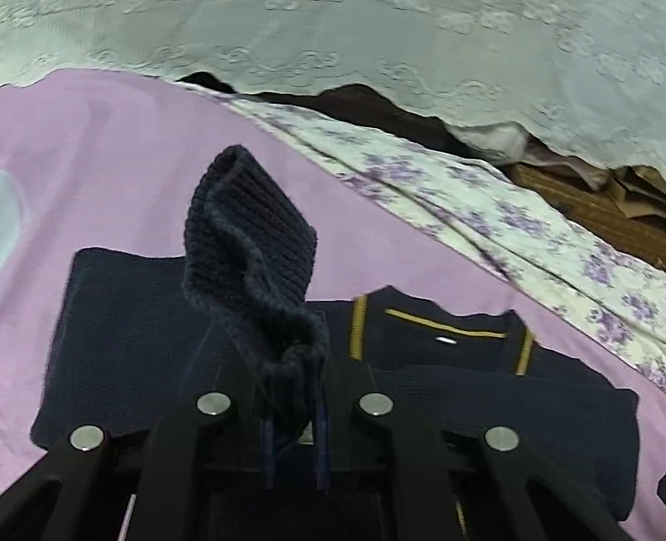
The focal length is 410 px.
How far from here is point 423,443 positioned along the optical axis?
7.2 centimetres

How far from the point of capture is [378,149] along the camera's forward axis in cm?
47.0

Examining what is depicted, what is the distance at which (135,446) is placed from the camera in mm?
73

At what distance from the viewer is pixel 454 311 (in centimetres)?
33.7

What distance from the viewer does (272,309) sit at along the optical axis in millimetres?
107

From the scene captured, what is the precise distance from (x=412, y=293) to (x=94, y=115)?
1.315ft

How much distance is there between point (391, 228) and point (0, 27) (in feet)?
2.316

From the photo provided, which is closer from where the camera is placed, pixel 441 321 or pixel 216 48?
pixel 441 321

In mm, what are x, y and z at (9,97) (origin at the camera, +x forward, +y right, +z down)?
(401, -462, -237)

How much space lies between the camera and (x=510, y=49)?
0.422 m

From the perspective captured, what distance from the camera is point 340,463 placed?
0.071 metres

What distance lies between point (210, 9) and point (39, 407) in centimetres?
51.7

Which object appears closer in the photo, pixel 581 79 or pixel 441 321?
pixel 441 321

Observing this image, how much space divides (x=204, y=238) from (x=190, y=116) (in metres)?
0.375

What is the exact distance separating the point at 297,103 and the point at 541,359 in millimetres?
453

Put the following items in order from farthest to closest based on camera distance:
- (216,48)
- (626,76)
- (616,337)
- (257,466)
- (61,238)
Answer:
(216,48), (626,76), (616,337), (61,238), (257,466)

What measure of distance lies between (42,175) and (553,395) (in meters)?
0.473

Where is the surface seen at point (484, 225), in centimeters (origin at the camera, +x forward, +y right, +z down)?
(39.9, 15.9, -4.4)

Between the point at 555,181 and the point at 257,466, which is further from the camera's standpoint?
the point at 555,181

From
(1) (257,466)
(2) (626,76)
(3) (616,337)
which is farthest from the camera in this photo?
(2) (626,76)

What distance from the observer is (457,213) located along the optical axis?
404 millimetres

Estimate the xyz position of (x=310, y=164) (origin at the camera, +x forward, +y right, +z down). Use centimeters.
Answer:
(41.7, -2.3, -11.2)

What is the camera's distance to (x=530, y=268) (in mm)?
378
